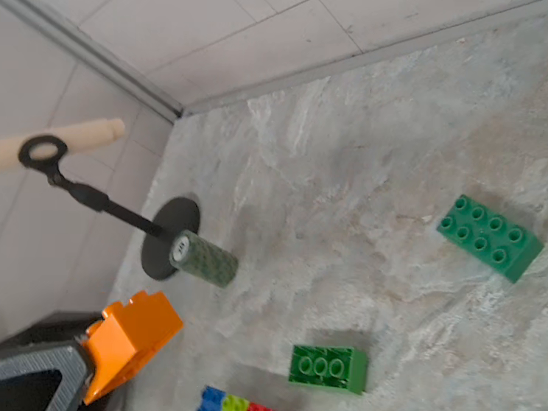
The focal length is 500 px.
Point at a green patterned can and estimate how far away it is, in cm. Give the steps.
Pixel: (197, 258)
Edge pixels: (171, 244), (234, 275)
Span in pixels = √((234 - 171)² + (275 - 244)²) = 70 px
Actual span ≈ 7.9 cm
Distance from the camera = focal length × actual span / span in pixels = 500 × 7.9 / 70 = 56.4 cm
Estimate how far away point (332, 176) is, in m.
0.527
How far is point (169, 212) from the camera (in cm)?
72.4
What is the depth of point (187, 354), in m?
0.589
